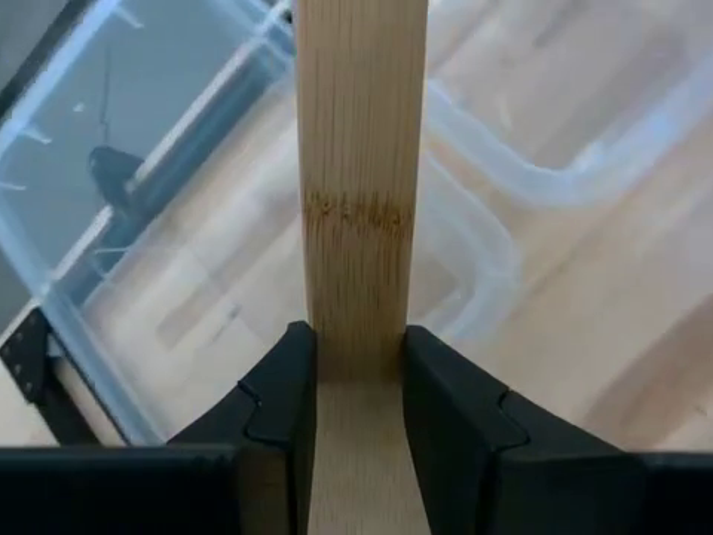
Which object, the point at 308,106 or the point at 73,193, has more distance to the camera? Answer in a sentence.
=> From the camera's viewpoint, the farther of the point at 308,106 and the point at 73,193 is the point at 73,193.
Tell me the distance from the viewpoint to the pale wooden utensil seen at 357,177. Roughly is fine. Answer in a sentence. Not visible? Then just say missing.
=> The range from the camera to the pale wooden utensil seen at 357,177 is 0.09 m.
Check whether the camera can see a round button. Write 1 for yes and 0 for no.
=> 0
